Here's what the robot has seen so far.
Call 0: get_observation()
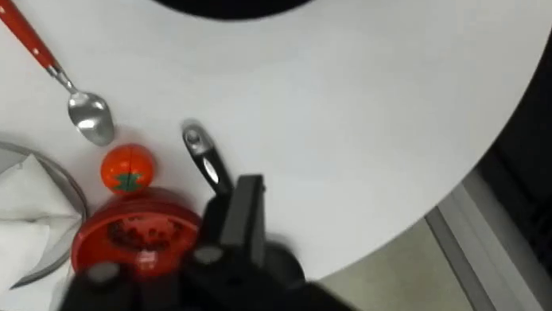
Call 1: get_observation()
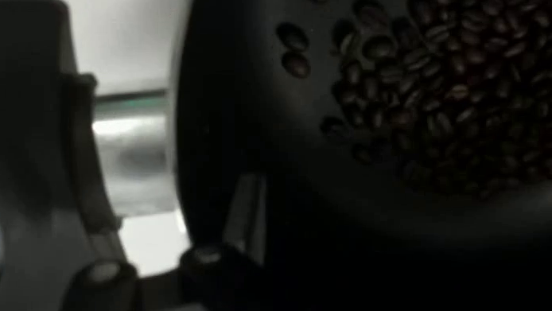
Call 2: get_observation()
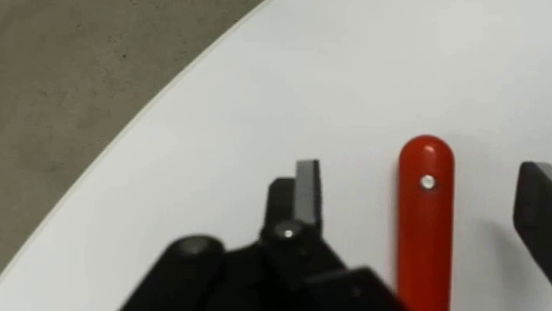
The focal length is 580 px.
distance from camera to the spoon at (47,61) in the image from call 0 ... 59.2 cm.
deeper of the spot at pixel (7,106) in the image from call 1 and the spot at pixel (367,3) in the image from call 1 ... The spot at pixel (367,3) in the image from call 1.
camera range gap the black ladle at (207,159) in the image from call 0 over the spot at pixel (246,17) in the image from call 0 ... 19.0 cm.
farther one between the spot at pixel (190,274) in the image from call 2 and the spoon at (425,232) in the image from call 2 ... The spoon at (425,232) in the image from call 2.
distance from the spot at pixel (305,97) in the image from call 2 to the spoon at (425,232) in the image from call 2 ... 6.4 cm.
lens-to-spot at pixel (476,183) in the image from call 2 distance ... 19.1 cm.
